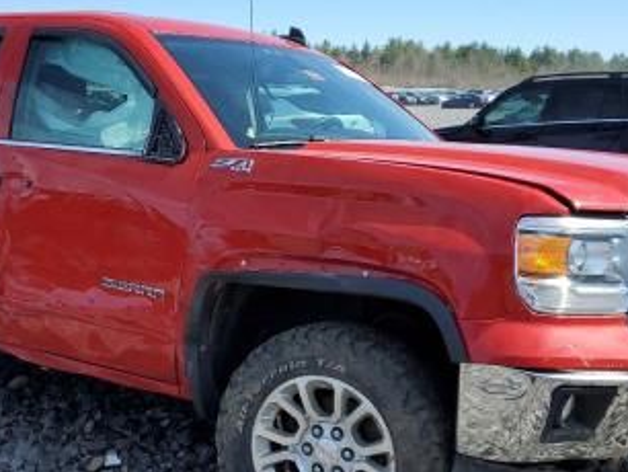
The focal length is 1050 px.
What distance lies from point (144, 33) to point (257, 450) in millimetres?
1745

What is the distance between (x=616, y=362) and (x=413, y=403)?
610 millimetres

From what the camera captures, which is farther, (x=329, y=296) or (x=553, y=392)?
(x=329, y=296)

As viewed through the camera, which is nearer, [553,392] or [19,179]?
[553,392]

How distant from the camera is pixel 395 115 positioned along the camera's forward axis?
15.9 ft

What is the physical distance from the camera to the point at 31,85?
14.6ft

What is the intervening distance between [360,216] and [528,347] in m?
0.66

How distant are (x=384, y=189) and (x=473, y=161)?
0.43 meters

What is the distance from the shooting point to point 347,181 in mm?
3401

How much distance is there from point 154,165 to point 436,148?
3.42ft

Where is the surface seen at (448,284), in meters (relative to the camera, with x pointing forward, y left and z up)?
(3.22, -0.40, -0.15)

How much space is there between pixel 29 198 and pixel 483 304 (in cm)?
197

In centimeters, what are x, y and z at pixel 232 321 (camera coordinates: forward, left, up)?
(376, 29, -31)

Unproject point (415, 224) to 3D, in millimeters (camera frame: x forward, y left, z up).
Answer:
(3286, -310, 34)

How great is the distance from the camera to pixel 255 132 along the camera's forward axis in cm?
397

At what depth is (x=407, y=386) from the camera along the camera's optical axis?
10.9 feet

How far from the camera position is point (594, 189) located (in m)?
3.32

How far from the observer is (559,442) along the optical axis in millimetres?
3205

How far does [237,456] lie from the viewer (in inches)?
143

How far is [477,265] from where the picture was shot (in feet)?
10.4

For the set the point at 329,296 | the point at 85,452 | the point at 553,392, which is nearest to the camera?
the point at 553,392

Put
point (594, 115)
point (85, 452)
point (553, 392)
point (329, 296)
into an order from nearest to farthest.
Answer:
1. point (553, 392)
2. point (329, 296)
3. point (85, 452)
4. point (594, 115)

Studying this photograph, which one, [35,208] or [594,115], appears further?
[594,115]
